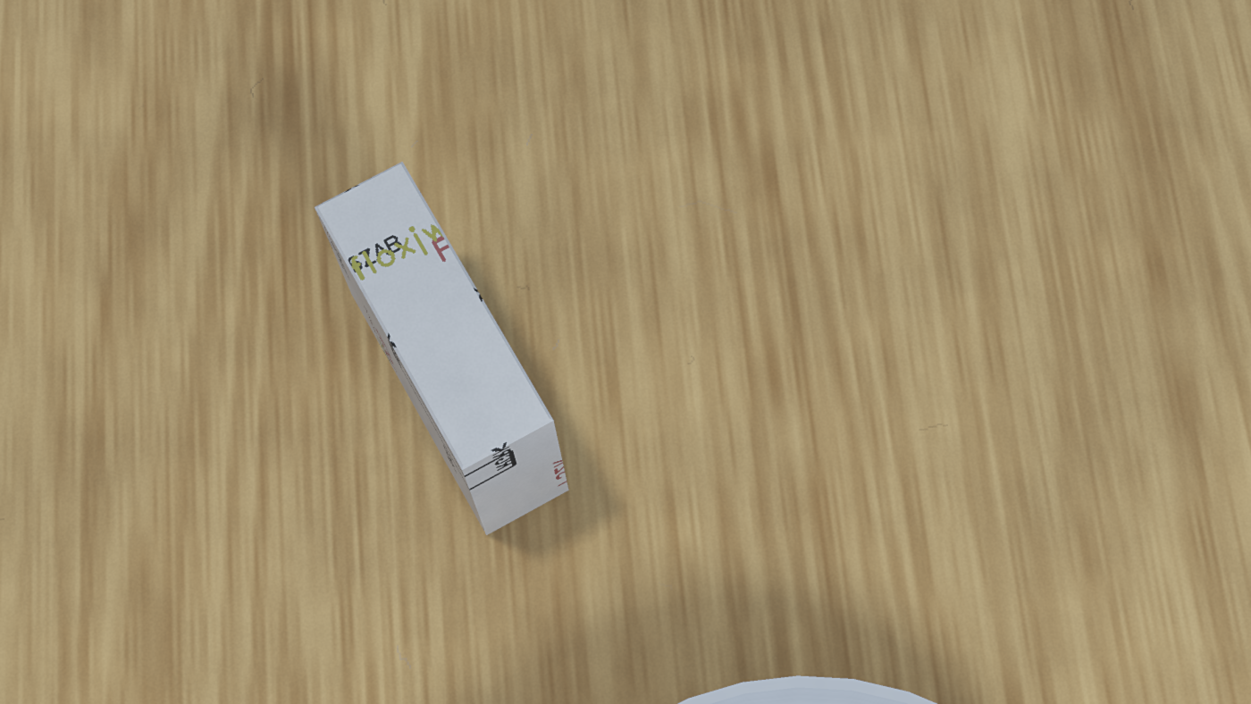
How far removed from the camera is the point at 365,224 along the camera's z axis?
581 mm

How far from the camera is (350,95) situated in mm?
669

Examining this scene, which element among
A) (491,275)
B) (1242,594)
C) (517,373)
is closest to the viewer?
(517,373)

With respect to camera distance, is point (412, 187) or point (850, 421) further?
point (850, 421)

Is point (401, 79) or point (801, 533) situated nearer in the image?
point (801, 533)

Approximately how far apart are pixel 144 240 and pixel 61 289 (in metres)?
0.029

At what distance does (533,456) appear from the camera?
0.577 meters

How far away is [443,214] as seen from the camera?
25.74 inches

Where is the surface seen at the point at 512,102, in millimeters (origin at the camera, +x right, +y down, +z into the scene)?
(-36, -79, 667)

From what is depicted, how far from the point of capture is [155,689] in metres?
0.606

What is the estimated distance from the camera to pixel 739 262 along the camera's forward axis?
0.645 metres

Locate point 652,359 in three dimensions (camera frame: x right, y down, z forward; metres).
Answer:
(0.008, 0.002, 0.635)

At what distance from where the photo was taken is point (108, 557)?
0.620m

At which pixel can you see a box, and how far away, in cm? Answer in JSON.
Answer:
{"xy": [445, 347], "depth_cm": 56.7}

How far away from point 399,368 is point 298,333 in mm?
60

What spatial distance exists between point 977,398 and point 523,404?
0.483 feet

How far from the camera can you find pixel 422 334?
1.866 feet

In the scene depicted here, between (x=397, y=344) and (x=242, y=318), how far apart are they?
0.311ft
